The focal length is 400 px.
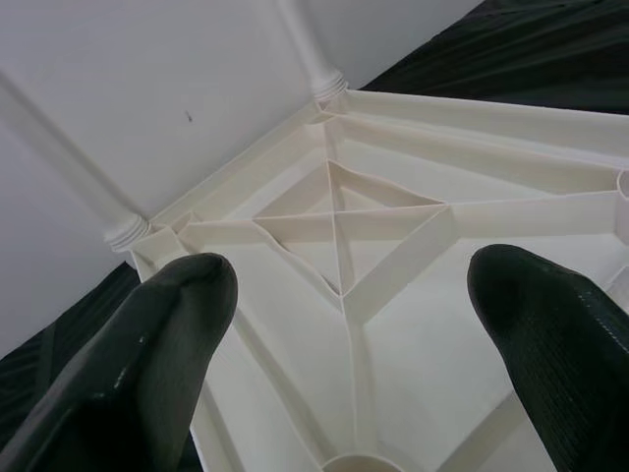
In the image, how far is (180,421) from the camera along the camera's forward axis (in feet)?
0.237

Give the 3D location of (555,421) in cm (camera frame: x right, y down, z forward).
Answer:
(4.3, 3.3, 7.1)

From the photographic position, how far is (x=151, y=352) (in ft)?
0.206

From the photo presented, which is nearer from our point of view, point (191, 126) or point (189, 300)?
point (189, 300)

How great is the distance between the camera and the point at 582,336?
64 mm

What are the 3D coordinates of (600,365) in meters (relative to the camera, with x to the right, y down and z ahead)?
(0.043, 0.020, 0.061)

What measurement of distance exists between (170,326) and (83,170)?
0.460m

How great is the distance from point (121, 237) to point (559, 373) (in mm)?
501

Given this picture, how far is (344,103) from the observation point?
0.534 metres

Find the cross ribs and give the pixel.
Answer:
(339, 221)

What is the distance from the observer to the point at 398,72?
2.066 feet

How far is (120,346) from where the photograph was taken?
6.1 cm

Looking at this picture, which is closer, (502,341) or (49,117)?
(502,341)

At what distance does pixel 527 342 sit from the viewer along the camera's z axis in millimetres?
80

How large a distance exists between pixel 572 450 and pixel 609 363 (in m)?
0.018

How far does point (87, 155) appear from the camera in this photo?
1.471 ft

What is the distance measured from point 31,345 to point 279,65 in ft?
1.540
